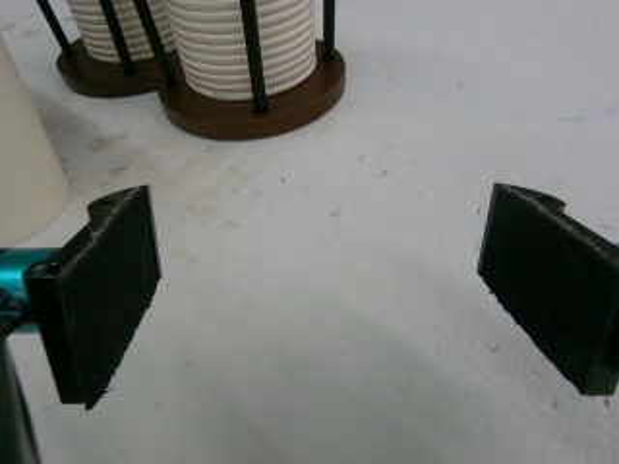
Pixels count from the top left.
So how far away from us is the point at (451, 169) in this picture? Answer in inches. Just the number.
7
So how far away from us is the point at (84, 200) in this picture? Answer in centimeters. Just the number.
19
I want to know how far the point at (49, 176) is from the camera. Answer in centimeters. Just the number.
18
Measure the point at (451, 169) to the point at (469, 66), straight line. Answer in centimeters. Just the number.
10
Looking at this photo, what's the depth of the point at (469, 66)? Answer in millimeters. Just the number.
248
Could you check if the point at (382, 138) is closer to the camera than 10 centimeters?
no
